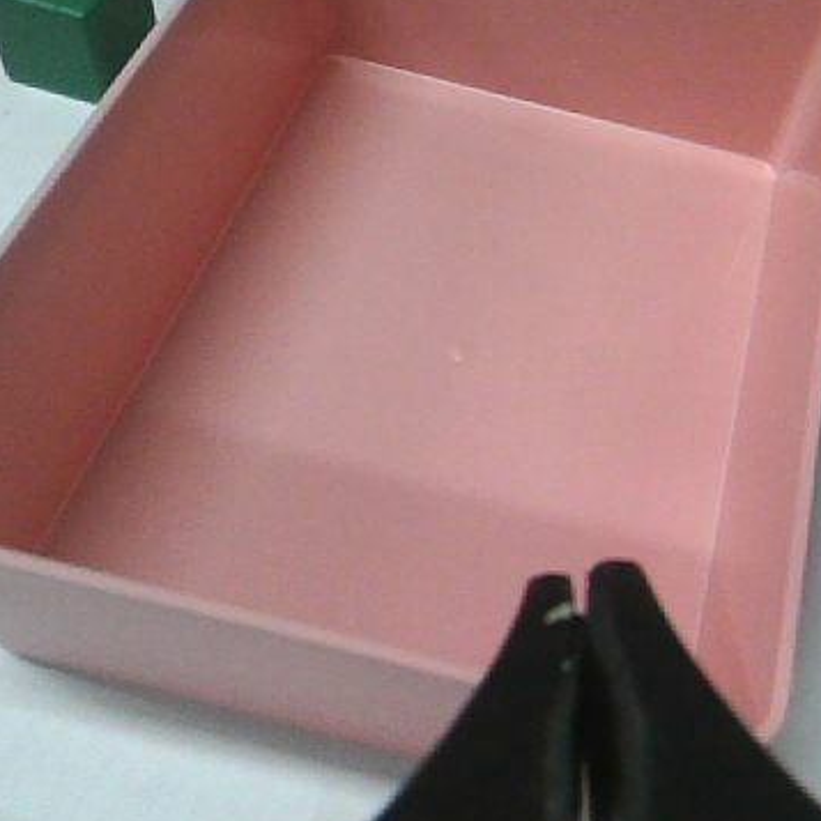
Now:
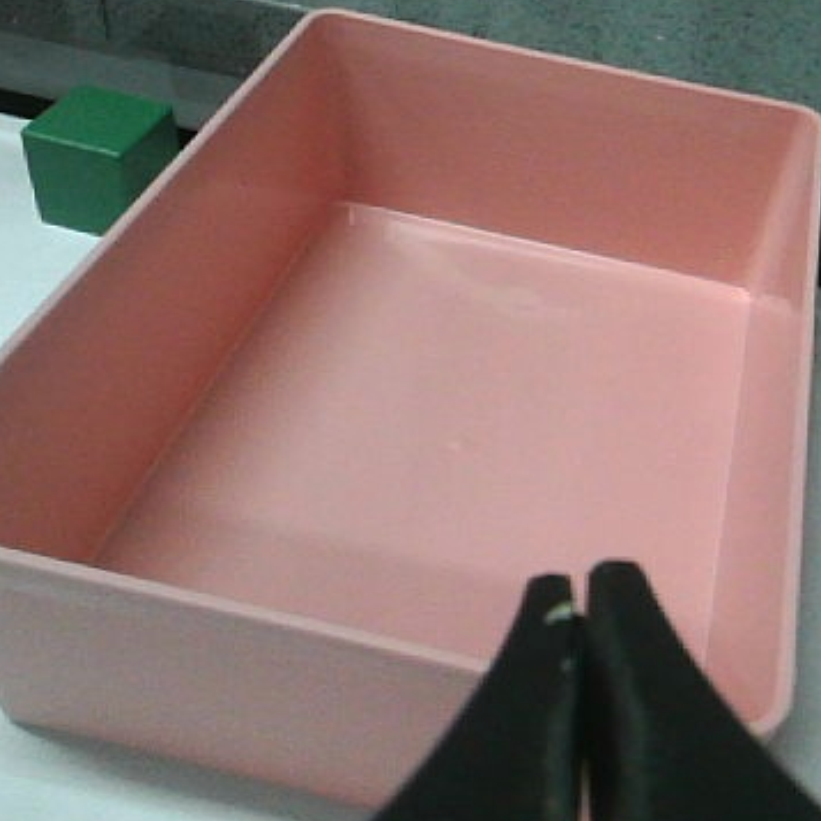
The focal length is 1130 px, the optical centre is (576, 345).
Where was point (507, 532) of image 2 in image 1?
[508, 449]
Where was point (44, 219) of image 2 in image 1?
[11, 77]
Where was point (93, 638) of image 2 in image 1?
[75, 615]
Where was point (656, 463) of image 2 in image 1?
[666, 370]
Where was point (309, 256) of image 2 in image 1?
[299, 123]
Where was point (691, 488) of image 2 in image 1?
[701, 399]
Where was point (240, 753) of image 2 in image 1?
[236, 703]
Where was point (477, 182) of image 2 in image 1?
[481, 41]
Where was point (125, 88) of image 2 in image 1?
out of view
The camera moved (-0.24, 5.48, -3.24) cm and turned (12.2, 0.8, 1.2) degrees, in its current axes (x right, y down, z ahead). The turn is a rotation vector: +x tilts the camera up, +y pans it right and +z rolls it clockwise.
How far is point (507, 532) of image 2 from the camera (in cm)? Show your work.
Match in image 1: (508, 449)
Lens distortion: small
With the camera's turn undone = (508, 449) rotated by (-12.2, -0.8, -1.2) degrees = (494, 702)
Parallax in y = 702 - 532 = 170 px
Pixels from centre = 702 - 345 = 357 px
Depth = (focal length × move down - pixels from centre × move ahead) / parallax = (1130 × 5.48 - 357 × (-3.24)) / 170 = (6192.4 - (-1156.68)) / 170 = 7349.08 / 170 = 43.2 cm
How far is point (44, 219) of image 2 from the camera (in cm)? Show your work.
Match in image 1: (11, 77)
Lens distortion: small
With the camera's turn undone = (11, 77) rotated by (-12.2, -0.8, -1.2) degrees = (3, 333)
Parallax in y = 333 - 219 = 114 px
Pixels from centre = 333 - 345 = -12 px
Depth = (focal length × move down - pixels from centre × move ahead) / parallax = (1130 × 5.48 - (-12) × (-3.24)) / 114 = (6192.4 - 38.88) / 114 = 6153.52 / 114 = 54.0 cm
